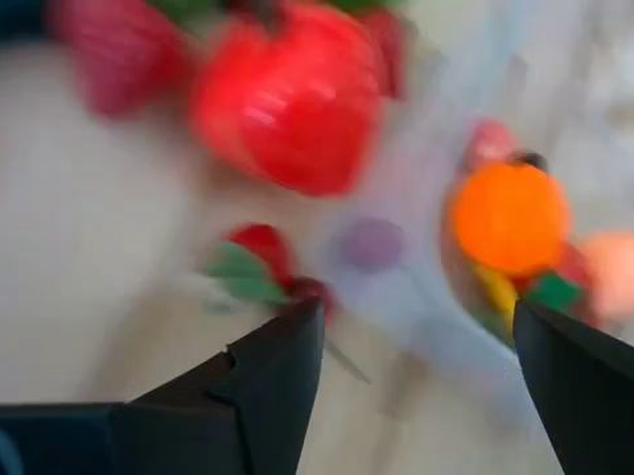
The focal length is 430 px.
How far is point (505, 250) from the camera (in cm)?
18.1
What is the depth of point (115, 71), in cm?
11.6
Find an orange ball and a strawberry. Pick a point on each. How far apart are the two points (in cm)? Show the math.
Orange ball: at (511, 217), depth ≈ 17.8 cm
Strawberry: at (120, 37), depth ≈ 11.2 cm
Difference in the image plane ≈ 13.1 cm
Depth difference = 17.8 - 11.2 = 6.6 cm
Straight-line distance = sqrt(difference in the image plane^2 + depth difference^2) = sqrt(13.1^2 + 6.6^2) = 14.7 cm
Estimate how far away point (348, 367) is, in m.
0.177
